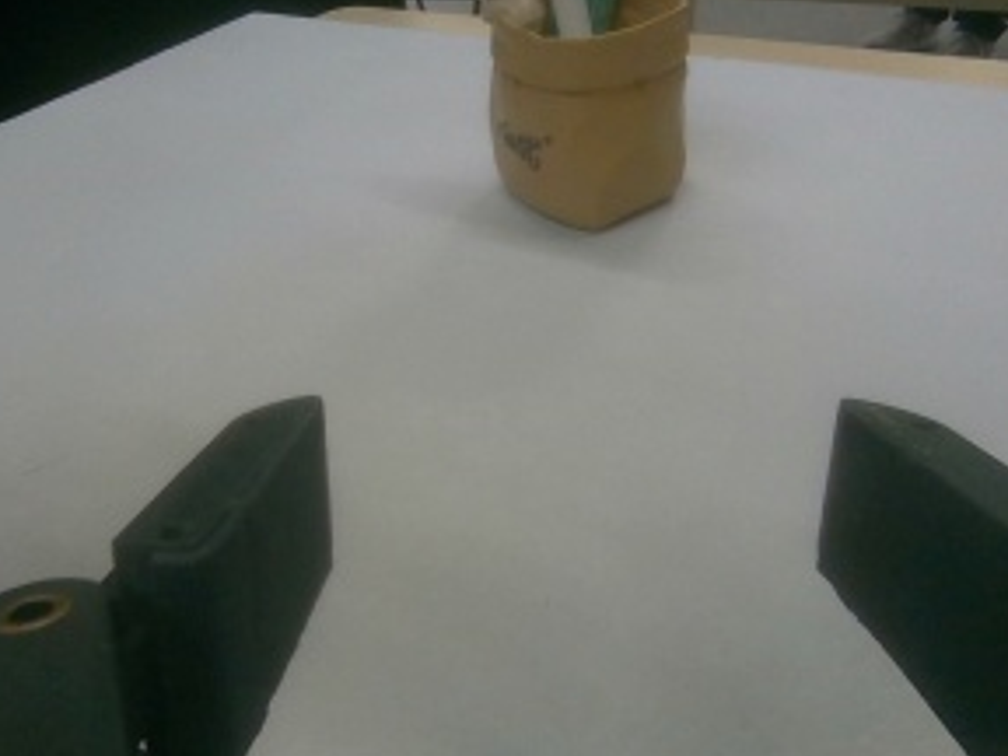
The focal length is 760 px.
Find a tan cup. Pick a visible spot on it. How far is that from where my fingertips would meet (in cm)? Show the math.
Where the fingertips would meet: pixel (566, 451), depth ~ 11.2 cm
Tan cup: pixel (586, 92), depth ~ 27.2 cm
Forward = object depth - fingertip depth = 27.2 - 11.2 = 16.0 cm
Right of the fingertips ~ 2.0 cm
Down from the fingertips ~ -11.7 cm
Straight-line distance = sqrt(forward**2 + right**2 + down**2) = sqrt(16.0**2 + 2.0**2 + (-11.7)**2) = 19.9 cm
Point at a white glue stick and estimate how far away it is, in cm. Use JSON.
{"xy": [572, 15], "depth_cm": 28.4}
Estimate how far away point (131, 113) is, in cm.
47.4
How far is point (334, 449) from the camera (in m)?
0.236
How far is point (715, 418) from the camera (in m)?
0.228
